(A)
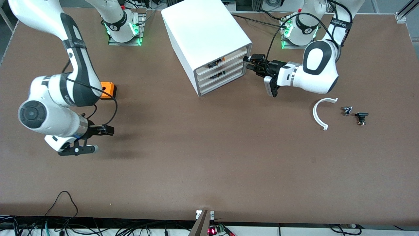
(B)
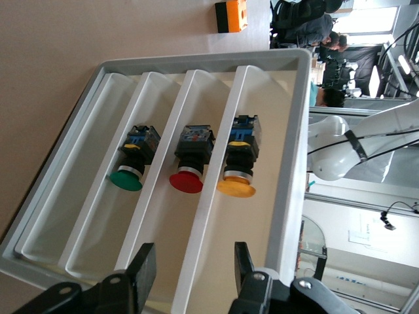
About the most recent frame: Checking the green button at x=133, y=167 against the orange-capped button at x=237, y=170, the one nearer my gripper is the orange-capped button.
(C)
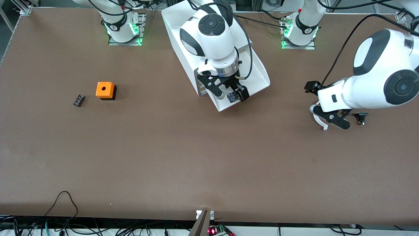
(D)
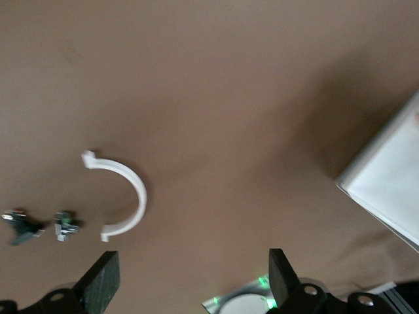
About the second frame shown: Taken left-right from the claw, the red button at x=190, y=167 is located 0.5 in to the left.
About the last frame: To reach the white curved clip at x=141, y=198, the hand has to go left.
